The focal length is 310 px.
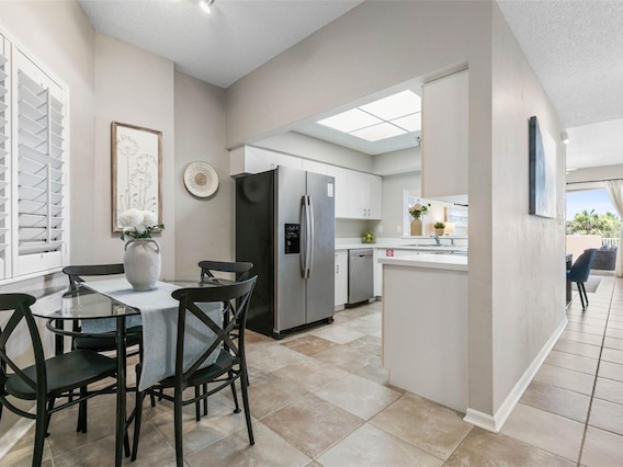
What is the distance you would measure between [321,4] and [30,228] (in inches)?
104

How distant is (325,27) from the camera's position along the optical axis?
275 centimetres

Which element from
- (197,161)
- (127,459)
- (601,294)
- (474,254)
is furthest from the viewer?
(601,294)

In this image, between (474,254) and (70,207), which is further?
(70,207)

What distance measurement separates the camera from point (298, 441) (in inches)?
67.3

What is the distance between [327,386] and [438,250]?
2.88 m

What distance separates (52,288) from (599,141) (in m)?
7.75

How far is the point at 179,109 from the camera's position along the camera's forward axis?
11.5 feet

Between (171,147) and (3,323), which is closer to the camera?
(3,323)

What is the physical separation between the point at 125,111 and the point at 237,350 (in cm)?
263

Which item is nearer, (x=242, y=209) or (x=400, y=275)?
(x=400, y=275)

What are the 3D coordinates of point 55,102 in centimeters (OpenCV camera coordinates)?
(-181, -93, 212)

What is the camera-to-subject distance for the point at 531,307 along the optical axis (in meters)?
2.61

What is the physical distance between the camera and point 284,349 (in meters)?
3.10

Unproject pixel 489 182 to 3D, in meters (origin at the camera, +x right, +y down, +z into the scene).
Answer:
(1.03, -0.30, 1.87)

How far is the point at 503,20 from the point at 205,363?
2.76 meters

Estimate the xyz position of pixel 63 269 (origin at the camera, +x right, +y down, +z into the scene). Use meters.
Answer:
(-1.79, 0.26, 2.16)

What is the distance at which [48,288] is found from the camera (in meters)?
1.91

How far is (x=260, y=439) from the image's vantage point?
67.6 inches

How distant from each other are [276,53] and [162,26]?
1070 mm

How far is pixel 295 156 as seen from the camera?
14.6ft

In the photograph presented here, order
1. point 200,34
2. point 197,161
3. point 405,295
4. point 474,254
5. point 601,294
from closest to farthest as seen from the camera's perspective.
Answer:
point 474,254 < point 405,295 < point 200,34 < point 197,161 < point 601,294

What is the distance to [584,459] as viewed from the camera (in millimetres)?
1630
